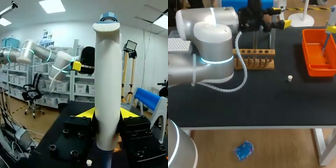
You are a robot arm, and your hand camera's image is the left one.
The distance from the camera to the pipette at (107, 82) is 0.08m.
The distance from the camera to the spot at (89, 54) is 0.37m.
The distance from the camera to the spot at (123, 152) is 0.31m.
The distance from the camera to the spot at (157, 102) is 0.29m.
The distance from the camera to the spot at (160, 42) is 2.19m.
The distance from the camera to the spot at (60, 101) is 2.33m.
